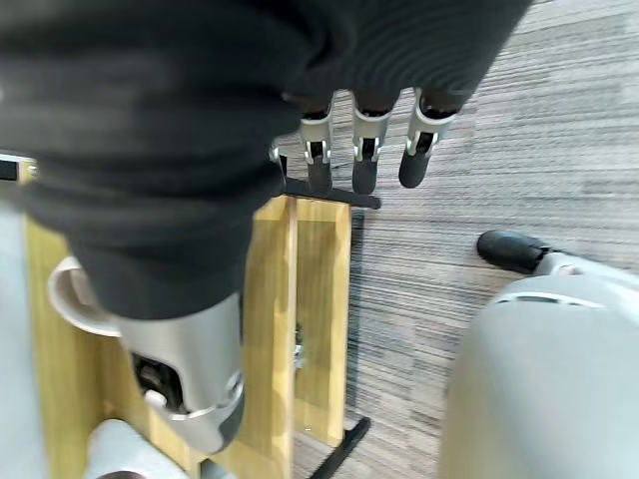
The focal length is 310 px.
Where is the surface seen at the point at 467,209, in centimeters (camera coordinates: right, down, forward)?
(30.4, -8.2, 58.6)

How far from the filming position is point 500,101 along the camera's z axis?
1.789ft

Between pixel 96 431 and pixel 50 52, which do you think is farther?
pixel 96 431

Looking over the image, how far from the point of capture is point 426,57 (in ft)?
0.21

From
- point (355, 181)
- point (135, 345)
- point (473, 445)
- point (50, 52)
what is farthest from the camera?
point (355, 181)

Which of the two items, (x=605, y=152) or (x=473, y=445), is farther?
(x=605, y=152)

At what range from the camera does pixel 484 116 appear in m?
0.56

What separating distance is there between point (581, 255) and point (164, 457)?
2.198 feet

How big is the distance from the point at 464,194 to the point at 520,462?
0.56 m

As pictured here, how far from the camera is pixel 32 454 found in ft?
1.34

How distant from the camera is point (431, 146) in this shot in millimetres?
152

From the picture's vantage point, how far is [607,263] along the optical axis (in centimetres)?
48.4

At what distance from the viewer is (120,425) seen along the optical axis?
0.43 meters

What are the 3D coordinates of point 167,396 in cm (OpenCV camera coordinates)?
(-2.9, 3.1, 6.8)

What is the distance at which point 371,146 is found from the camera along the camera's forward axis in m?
0.15

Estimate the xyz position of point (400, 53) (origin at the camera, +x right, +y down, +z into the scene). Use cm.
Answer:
(1.9, -3.8, 6.1)

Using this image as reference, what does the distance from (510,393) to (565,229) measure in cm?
51.1

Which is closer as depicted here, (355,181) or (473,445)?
(473,445)

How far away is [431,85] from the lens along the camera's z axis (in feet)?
0.24

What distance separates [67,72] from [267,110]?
2.6 centimetres

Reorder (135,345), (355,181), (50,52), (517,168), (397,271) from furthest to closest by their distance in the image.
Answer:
1. (397,271)
2. (517,168)
3. (355,181)
4. (135,345)
5. (50,52)

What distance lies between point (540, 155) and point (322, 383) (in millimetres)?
585
